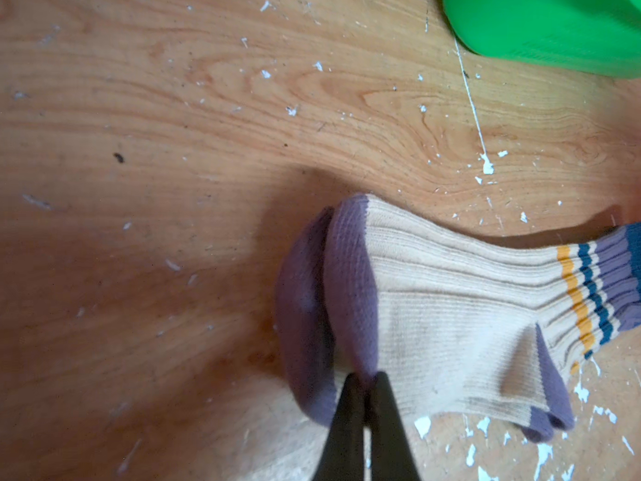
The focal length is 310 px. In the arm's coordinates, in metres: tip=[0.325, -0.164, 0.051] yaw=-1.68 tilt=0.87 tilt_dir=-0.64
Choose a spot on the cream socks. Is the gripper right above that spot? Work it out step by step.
Cream socks: pixel (443, 309)
Spot straight below the gripper: (344, 380)
Offset right in the picture ≈ 0.056 m
Offset up in the picture ≈ 0.020 m
Picture right, in the arm's axes = (cos(yaw), sin(yaw)) = (cos(-1.68), sin(-1.68)) = (-0.109, -0.994)
Picture up, in the arm's axes = (-sin(yaw), cos(yaw)) = (0.994, -0.109)
Move = offset right · picture right + offset up · picture up = 0.056 · (-0.109, -0.994) + 0.020 · (0.994, -0.109) = (0.014, -0.058) m
New position = tip + move = (0.325, -0.164) + (0.014, -0.058) = (0.339, -0.222) m
Length of the move = √(0.014² + (-0.058)²) = 0.060 m
Lined up (within 0.02 m)? 0.060 ≥ 0.02, so no
